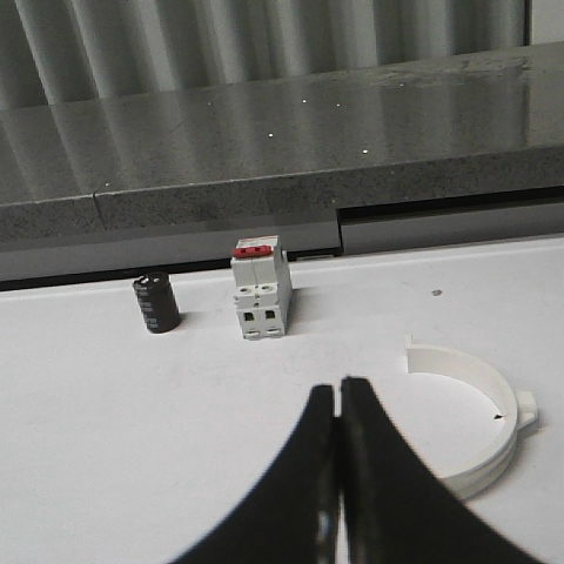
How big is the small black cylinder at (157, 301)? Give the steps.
Real size: about 5.2 cm
Opposite edges: (148, 273), (166, 330)
Apparent size = sqrt((166 - 148)^2 + (330 - 273)^2) = 60 px
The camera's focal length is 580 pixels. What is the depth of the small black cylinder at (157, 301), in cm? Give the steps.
Depth = focal length * real size / apparent size = 580 * 5.2 / 60 = 50.3 cm
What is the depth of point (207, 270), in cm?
60.6
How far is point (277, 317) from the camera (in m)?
0.470
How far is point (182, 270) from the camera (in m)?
0.604
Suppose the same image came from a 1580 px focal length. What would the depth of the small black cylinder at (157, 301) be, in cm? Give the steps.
Depth = focal length * real size / apparent size = 1580 * 5.2 / 60 = 136.9 cm
